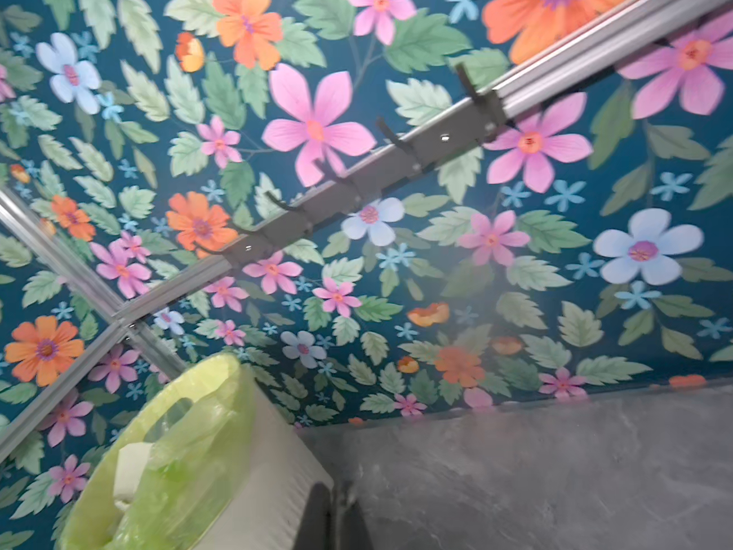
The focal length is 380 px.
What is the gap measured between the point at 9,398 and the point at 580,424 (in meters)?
0.888

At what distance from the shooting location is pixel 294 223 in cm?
46.7

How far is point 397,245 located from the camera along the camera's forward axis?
0.491 meters

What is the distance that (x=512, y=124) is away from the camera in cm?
38.3

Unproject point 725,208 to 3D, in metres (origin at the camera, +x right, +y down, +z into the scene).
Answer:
(0.319, -0.054, 0.385)

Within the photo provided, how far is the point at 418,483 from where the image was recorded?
57.2cm

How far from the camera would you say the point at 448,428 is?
623mm

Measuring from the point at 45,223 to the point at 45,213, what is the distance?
0.027 m

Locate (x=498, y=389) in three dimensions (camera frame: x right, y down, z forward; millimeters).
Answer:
(194, 162, 593)

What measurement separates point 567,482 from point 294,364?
0.438m

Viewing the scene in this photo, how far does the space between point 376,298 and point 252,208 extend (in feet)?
0.697

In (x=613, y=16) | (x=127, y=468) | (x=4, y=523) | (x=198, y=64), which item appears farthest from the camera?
(x=4, y=523)

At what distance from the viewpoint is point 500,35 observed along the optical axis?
342mm

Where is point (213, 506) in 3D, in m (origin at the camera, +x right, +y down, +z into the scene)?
(-0.153, 0.216, 0.355)

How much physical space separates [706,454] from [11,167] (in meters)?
1.041

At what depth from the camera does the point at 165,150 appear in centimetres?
49.5

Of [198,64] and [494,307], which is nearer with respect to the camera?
[198,64]

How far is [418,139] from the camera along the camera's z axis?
14.45 inches

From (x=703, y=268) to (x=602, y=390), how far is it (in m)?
0.192

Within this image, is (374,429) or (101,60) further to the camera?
(374,429)

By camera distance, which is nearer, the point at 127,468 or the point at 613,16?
the point at 613,16

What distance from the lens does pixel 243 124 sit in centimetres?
44.2

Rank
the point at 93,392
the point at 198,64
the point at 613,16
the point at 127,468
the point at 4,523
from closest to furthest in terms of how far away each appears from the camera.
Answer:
1. the point at 613,16
2. the point at 198,64
3. the point at 127,468
4. the point at 4,523
5. the point at 93,392
